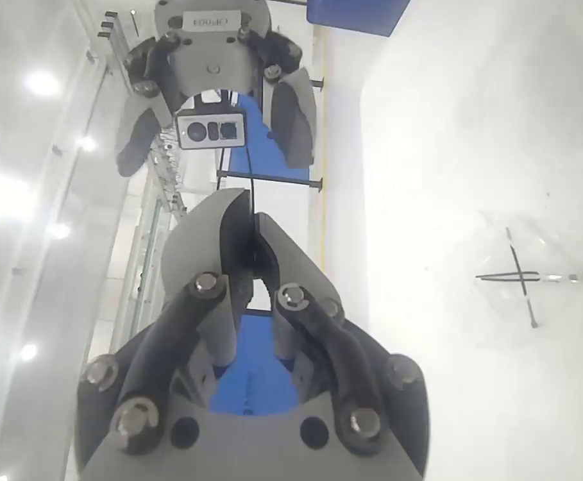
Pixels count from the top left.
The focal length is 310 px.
> What's the camera's distance to the drawn cross at (x=520, y=276)?
Maybe 30.2 centimeters.
> From this vantage point, how far off is the point at (x=551, y=138)?
27.8 centimeters or so.
> Checking: how far is the point at (x=165, y=362) from my camera right now?
The depth is 6.9 centimeters.
> Let me know the depth of the point at (x=287, y=399).
I'd say 291.9 centimeters.
> How much further away from here is the point at (x=13, y=413) than the point at (x=403, y=105)?
288.5 centimeters more distance.
> The point at (x=389, y=318) and the point at (x=126, y=278): which one is nearer to the camera?
Going with the point at (x=389, y=318).
> Find the real distance, not the image one, between the point at (x=13, y=413) and the drawn cross at (x=520, y=276).
Straight line: 530.5 centimeters.
